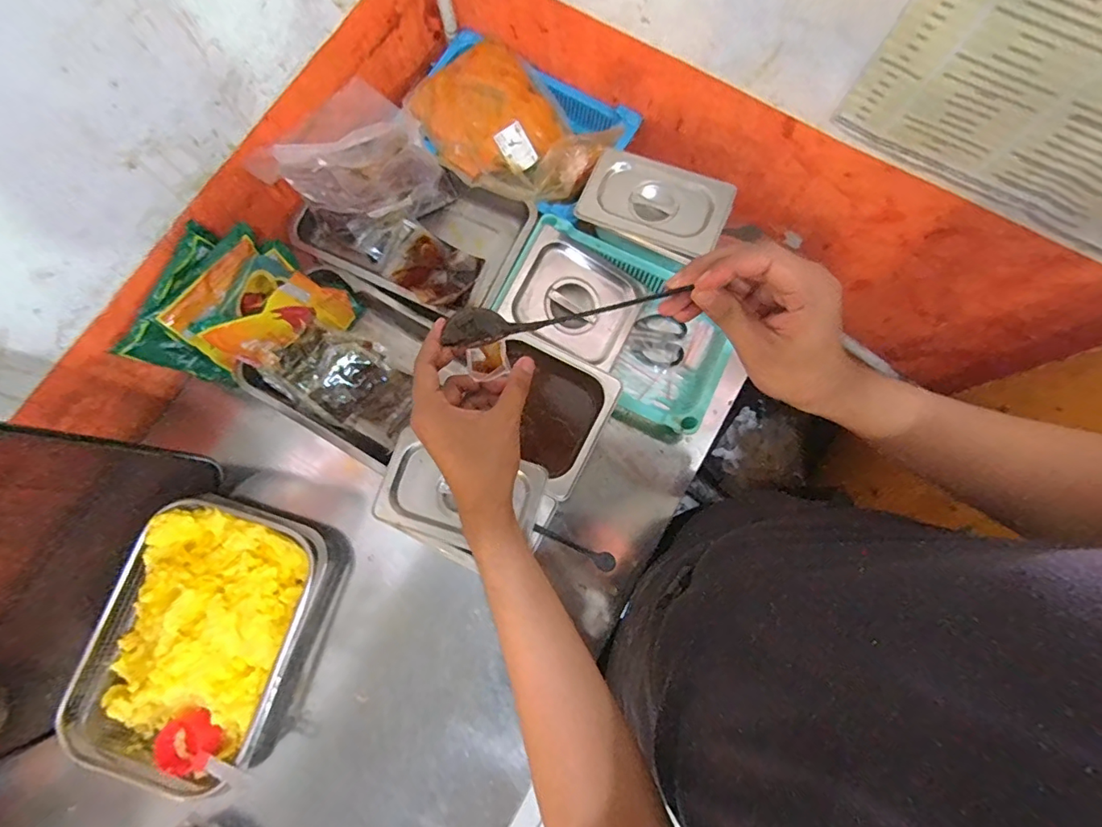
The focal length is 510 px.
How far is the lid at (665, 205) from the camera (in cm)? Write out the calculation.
Edges: (588, 179), (722, 229)
Physical size ≈ 18.3 cm
Size in the image = √((722 − 588)² + (229 − 179)²) = 143 px
Depth = focal length × physical size ÷ size in the image = 510 × 18.3 ÷ 143 = 65.3 cm
